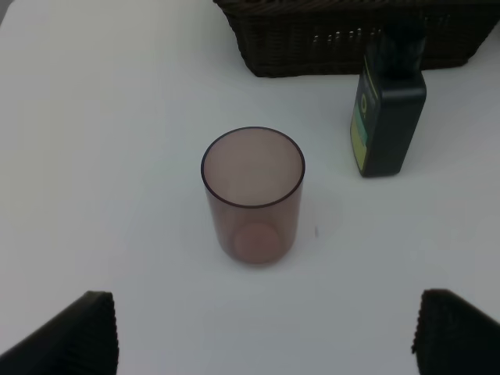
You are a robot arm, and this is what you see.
Carrying the mauve cup to the green bottle means a horizontal move to the right in the frame.
The way the green bottle must go, vertically in the frame, to land at the mauve cup is down.
